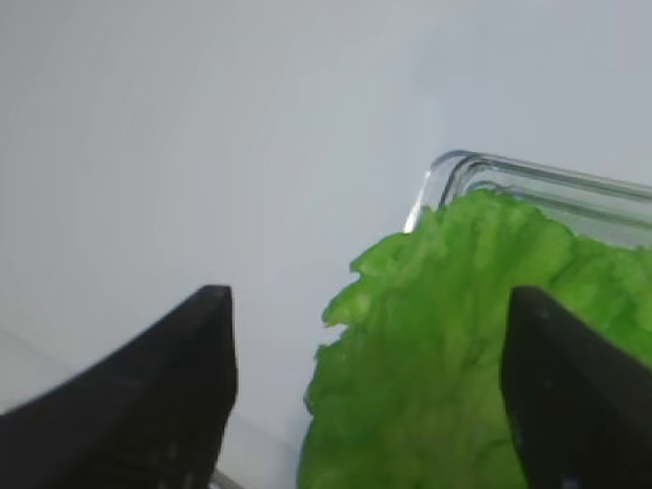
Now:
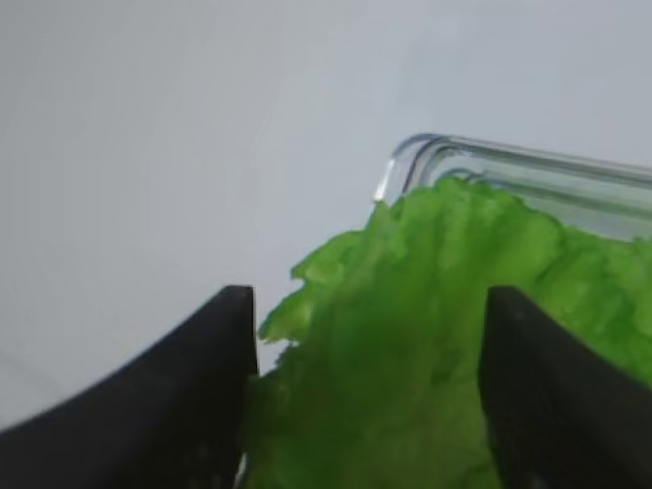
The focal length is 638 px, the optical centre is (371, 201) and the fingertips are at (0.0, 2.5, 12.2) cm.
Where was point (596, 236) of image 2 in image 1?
[604, 244]
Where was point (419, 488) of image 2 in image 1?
[453, 454]
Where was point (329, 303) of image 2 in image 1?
[383, 293]
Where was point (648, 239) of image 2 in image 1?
[649, 248]
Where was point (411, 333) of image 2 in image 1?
[448, 323]
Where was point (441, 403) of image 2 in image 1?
[469, 385]
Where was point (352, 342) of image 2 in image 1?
[401, 327]
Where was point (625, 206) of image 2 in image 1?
[630, 218]
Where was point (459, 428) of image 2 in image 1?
[484, 407]
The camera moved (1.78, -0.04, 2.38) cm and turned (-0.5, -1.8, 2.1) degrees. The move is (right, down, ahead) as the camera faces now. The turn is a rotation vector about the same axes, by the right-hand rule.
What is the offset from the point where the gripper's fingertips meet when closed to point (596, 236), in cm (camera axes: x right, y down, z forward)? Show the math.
In image 1: (604, 244)
Lens distortion: small
With the camera's turn undone = (604, 244) rotated by (0.5, 1.8, -2.1) degrees = (628, 230)
Parallax in x = 628 − 596 = 32 px
Pixels from centre = 628 − 371 = 257 px
Depth = (focal length × move right − pixels from centre × move ahead) ÷ parallax = (638 × 1.78 − 257 × 2.38) ÷ 32 = (1135.64 − 611.66) ÷ 32 = 523.98 ÷ 32 = 16.4 cm
Right of the camera = (x − centre x) × depth ÷ focal length = (596 − 371) × 16.4 ÷ 638 = 5.8 cm
Down from the camera = (y − centre y) × depth ÷ focal length = (236 − 201) × 16.4 ÷ 638 = 0.9 cm
Offset = (right, down, depth) − fingertips = (5.8, 0.9, 16.4) − (0.0, 2.5, 12.2) = (5.8, -1.6, 4.2) cm
Between the fingers? no
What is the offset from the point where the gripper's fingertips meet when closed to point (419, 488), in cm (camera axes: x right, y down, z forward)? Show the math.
In image 1: (453, 454)
Lens distortion: small
With the camera's turn undone = (453, 454) rotated by (0.5, 1.8, -2.1) degrees = (482, 445)
Parallax in x = 482 − 419 = 63 px
Pixels from centre = 482 − 371 = 111 px
Depth = (focal length × move right − pixels from centre × move ahead) ÷ parallax = (638 × 1.78 − 111 × 2.38) ÷ 63 = (1135.64 − 264.18) ÷ 63 = 871.46 ÷ 63 = 13.8 cm
Right of the camera = (x − centre x) × depth ÷ focal length = (419 − 371) × 13.8 ÷ 638 = 1.0 cm
Down from the camera = (y − centre y) × depth ÷ focal length = (488 − 201) × 13.8 ÷ 638 = 6.2 cm
Offset = (right, down, depth) − fingertips = (1.0, 6.2, 13.8) − (0.0, 2.5, 12.2) = (1.0, 3.7, 1.6) cm
Between the fingers? no
